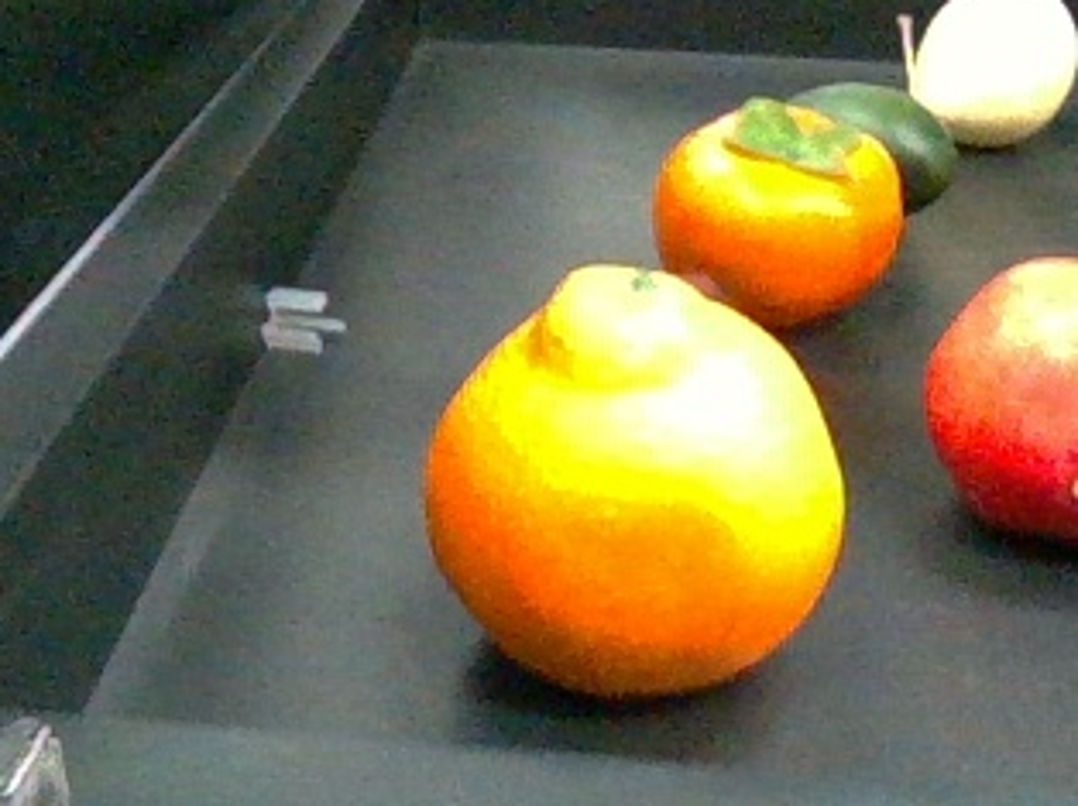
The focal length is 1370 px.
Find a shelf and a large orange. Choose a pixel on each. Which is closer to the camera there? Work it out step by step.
Shelf: at (389, 310), depth ≈ 51.5 cm
Large orange: at (636, 481), depth ≈ 27.0 cm
Compare the depths: 27.0 < 51.5
Closer to the camera: large orange
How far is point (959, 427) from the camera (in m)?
0.35
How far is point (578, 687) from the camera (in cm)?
30.2
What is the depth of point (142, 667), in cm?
32.4
